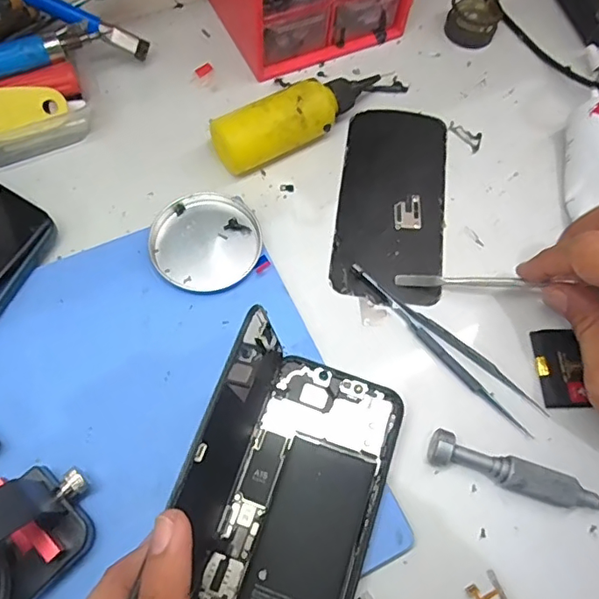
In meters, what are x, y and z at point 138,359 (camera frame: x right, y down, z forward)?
(-0.088, 0.033, 0.289)

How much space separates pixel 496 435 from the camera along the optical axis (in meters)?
0.284

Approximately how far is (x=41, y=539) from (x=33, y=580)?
17 mm

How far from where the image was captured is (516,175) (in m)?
0.357

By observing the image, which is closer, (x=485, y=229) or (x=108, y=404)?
(x=108, y=404)

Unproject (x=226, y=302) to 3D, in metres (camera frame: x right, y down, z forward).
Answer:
(-0.042, 0.002, 0.303)

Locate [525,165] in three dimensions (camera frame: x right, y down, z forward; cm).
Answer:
(15.4, -9.2, 36.0)

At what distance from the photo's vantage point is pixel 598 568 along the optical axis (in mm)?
261

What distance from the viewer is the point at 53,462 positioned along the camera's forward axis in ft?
0.854

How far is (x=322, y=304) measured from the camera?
0.314 metres

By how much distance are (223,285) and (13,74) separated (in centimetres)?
18.4

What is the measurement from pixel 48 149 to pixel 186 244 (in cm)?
12.1

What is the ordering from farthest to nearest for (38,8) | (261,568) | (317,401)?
(38,8)
(317,401)
(261,568)

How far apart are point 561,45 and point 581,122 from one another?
103 mm

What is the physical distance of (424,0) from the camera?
427 mm

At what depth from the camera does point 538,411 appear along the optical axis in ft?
0.953

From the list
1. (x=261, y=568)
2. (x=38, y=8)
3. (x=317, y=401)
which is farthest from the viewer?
(x=38, y=8)

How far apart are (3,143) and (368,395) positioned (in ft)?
0.885

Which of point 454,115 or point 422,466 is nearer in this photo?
point 422,466

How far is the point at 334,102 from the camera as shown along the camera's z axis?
0.345m

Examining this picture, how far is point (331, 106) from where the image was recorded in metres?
0.343

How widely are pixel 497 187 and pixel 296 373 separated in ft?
0.626

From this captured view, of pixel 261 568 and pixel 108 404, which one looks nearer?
pixel 261 568
